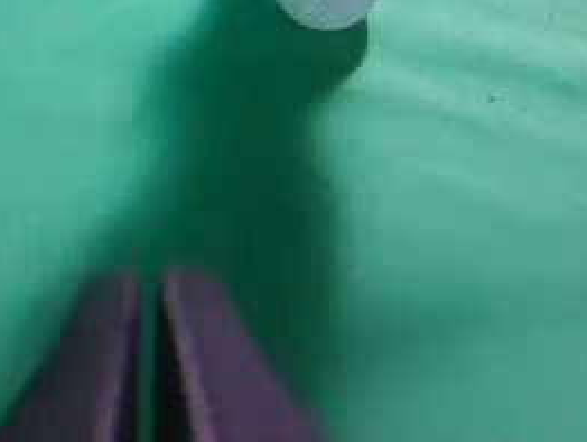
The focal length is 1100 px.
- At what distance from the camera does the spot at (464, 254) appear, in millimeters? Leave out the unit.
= 366
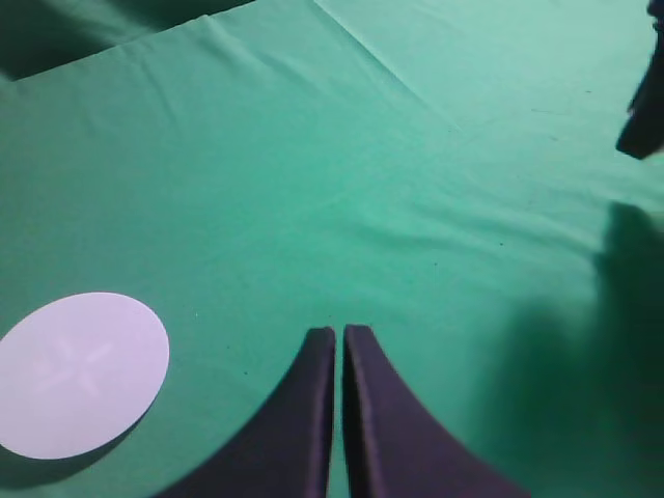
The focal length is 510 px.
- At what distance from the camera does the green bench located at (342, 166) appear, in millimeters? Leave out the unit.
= 452
